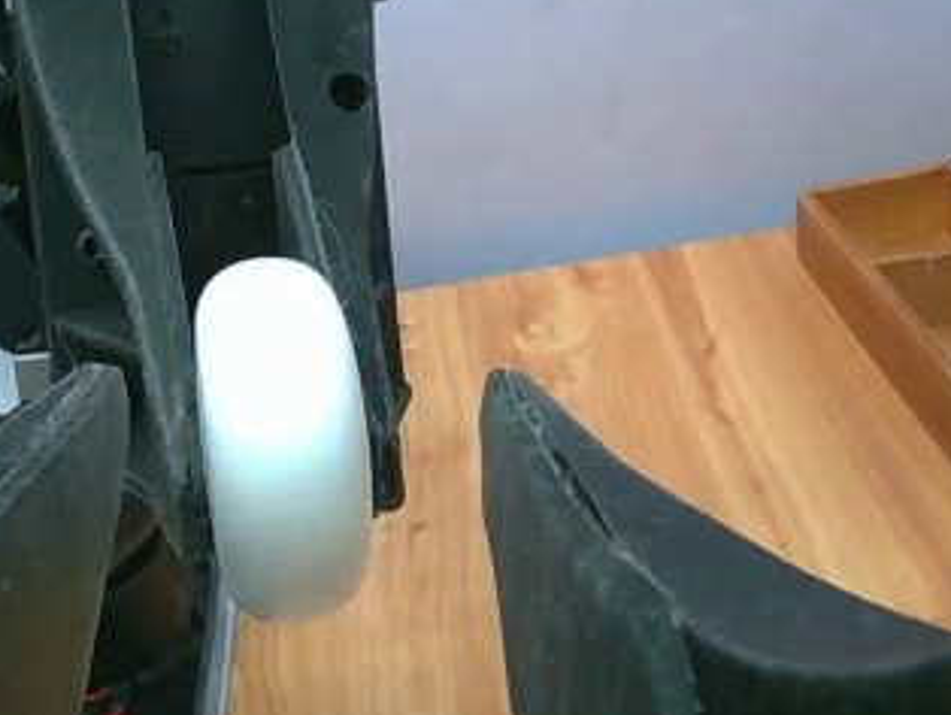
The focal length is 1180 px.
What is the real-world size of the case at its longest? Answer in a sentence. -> The length of the case is about 46 millimetres.
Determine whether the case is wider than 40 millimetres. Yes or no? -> No
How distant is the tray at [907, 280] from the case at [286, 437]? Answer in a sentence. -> Measured point to point, the case and the tray are 555 millimetres apart.
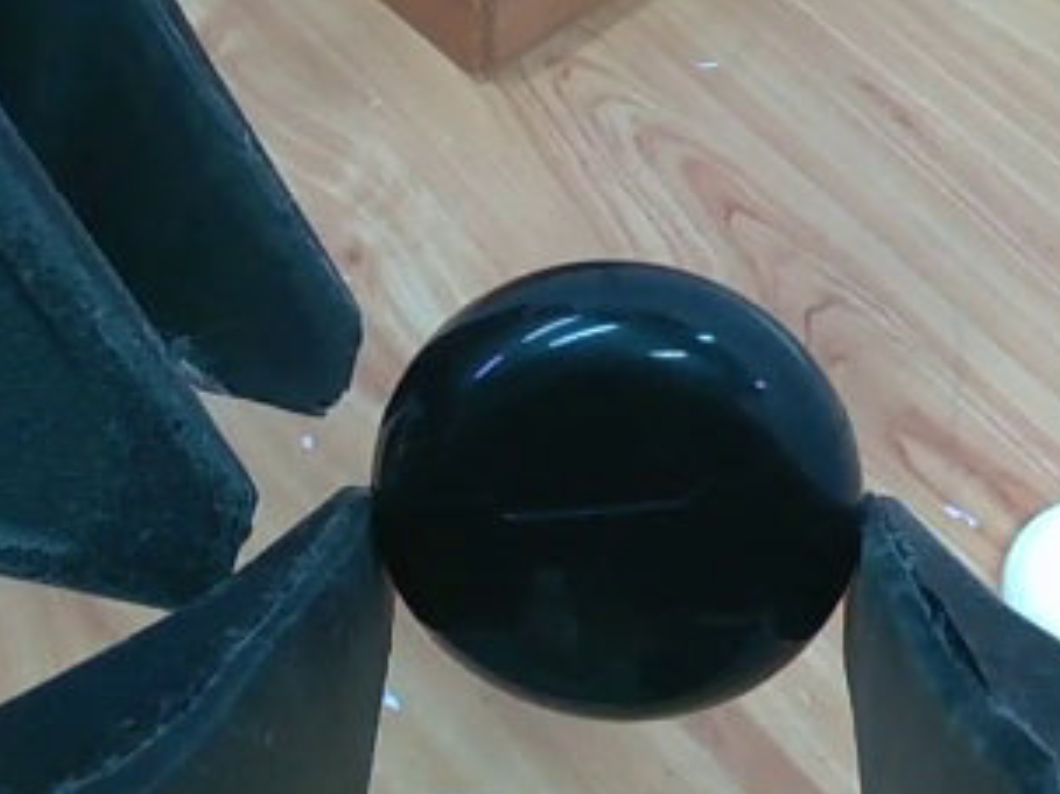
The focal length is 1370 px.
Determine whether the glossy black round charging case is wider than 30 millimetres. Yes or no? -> Yes
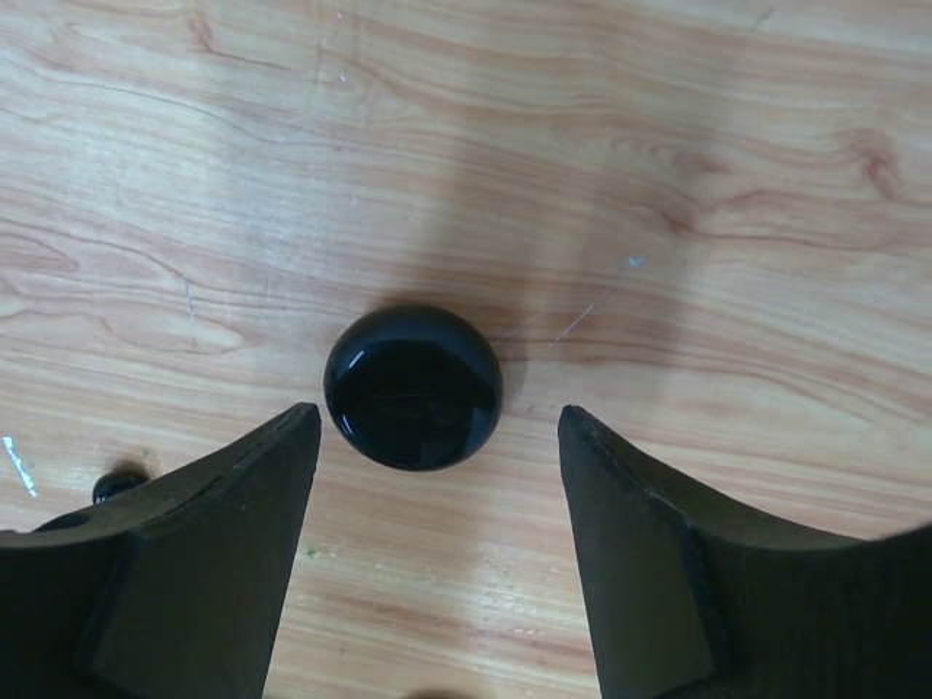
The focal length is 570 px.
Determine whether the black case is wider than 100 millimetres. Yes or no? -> No
